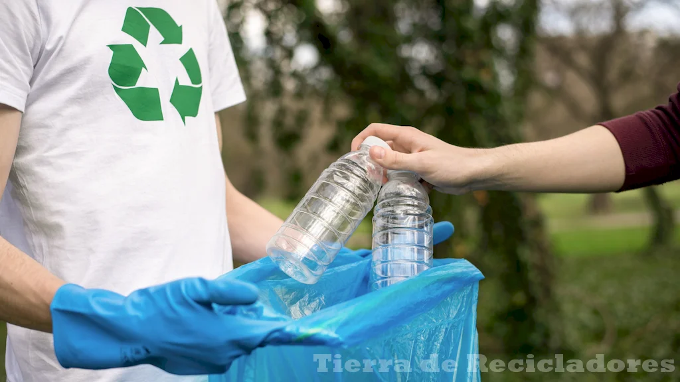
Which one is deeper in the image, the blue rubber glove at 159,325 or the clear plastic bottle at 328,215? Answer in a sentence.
The clear plastic bottle is the more distant one.
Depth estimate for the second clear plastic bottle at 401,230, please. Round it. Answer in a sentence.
I'd say 113cm.
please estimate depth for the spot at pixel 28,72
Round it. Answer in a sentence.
That's 96cm.
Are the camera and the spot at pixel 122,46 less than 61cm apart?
No.
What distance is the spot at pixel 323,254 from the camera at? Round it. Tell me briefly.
Close to 111cm.
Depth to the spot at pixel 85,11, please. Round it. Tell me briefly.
Somewhere near 102cm.
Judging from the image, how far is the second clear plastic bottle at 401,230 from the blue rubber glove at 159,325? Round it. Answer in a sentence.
My estimate is 35cm.
